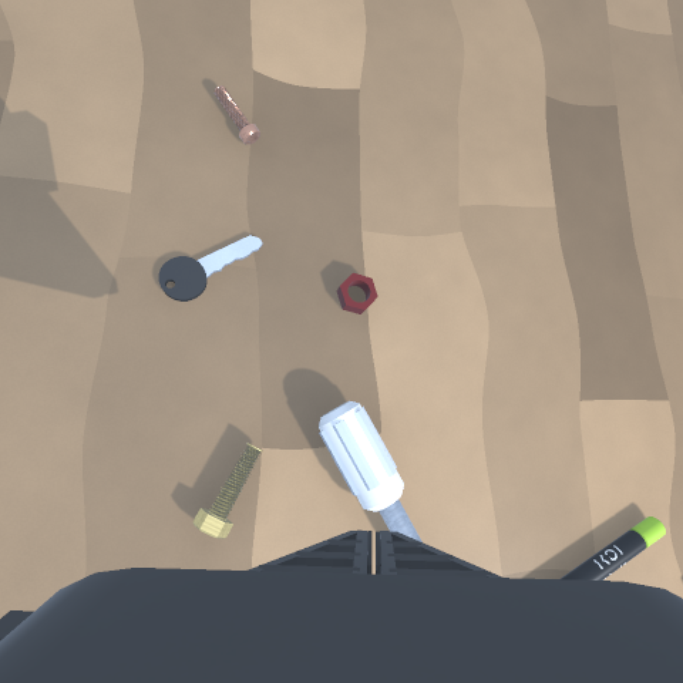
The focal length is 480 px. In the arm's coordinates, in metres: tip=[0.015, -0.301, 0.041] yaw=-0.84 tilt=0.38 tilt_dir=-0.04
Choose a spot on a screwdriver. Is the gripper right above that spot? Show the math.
Screwdriver: pixel (366, 464)
Spot straight below the gripper: (318, 499)
Gap right in the image ≈ 0.015 m
Gap up in the image ≈ 0.015 m
Image right, in the arm's axes = (cos(yaw), sin(yaw)) = (cos(-0.84), sin(-0.84)) = (0.667, -0.745)
Image up, in the arm's axes = (-sin(yaw), cos(yaw)) = (0.745, 0.667)
Move = gap right × image right + gap up × image up = 0.015 × (0.667, -0.745) + 0.015 × (0.745, 0.667) = (0.021, -0.001) m
Target = tip + move = (0.015, -0.301) + (0.021, -0.001) = (0.036, -0.302) m
Distance to move = √(0.021² + (-0.001)²) = 0.021 m
Lined up (within 0.02 m)? 0.021 ≥ 0.02, so no
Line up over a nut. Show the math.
Nut: pixel (362, 283)
Spot straight below the gripper: (318, 499)
Gap right in the image ≈ 0.015 m
Gap up in the image ≈ 0.096 m
Image right, in the arm's axes = (cos(yaw), sin(yaw)) = (cos(-0.84), sin(-0.84)) = (0.667, -0.745)
Image up, in the arm's axes = (-sin(yaw), cos(yaw)) = (0.745, 0.667)
Move = gap right × image right + gap up × image up = 0.015 × (0.667, -0.745) + 0.096 × (0.745, 0.667) = (0.082, 0.053) m
Target = tip + move = (0.015, -0.301) + (0.082, 0.053) = (0.097, -0.248) m
Distance to move = √(0.082² + 0.053²) = 0.098 m
Lined up already (within 0.02 m)? 0.098 ≥ 0.02, so no
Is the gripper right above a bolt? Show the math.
Bolt: pixel (226, 497)
Spot straight below the gripper: (318, 499)
Gap right in the image ≈ -0.038 m
Gap up in the image ≈ 0.001 m
Image right, in the arm's axes = (cos(yaw), sin(yaw)) = (cos(-0.84), sin(-0.84)) = (0.667, -0.745)
Image up, in the arm's axes = (-sin(yaw), cos(yaw)) = (0.745, 0.667)
Move = gap right × image right + gap up × image up = -0.038 × (0.667, -0.745) + 0.001 × (0.745, 0.667) = (-0.025, 0.029) m
Target = tip + move = (0.015, -0.301) + (-0.025, 0.029) = (-0.010, -0.272) m
Distance to move = √((-0.025)² + 0.029²) = 0.038 m
Lined up (within 0.02 m)? 0.038 ≥ 0.02, so no
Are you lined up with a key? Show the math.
Key: pixel (201, 269)
Spot straight below the gripper: (318, 499)
Gap right in the image ≈ -0.057 m
Gap up in the image ≈ 0.095 m
Image right, in the arm's axes = (cos(yaw), sin(yaw)) = (cos(-0.84), sin(-0.84)) = (0.667, -0.745)
Image up, in the arm's axes = (-sin(yaw), cos(yaw)) = (0.745, 0.667)
Move = gap right × image right + gap up × image up = -0.057 × (0.667, -0.745) + 0.095 × (0.745, 0.667) = (0.033, 0.106) m
Target = tip + move = (0.015, -0.301) + (0.033, 0.106) = (0.048, -0.195) m
Distance to move = √(0.033² + 0.106²) = 0.111 m
Lined up (within 0.02 m)? 0.111 ≥ 0.02, so no
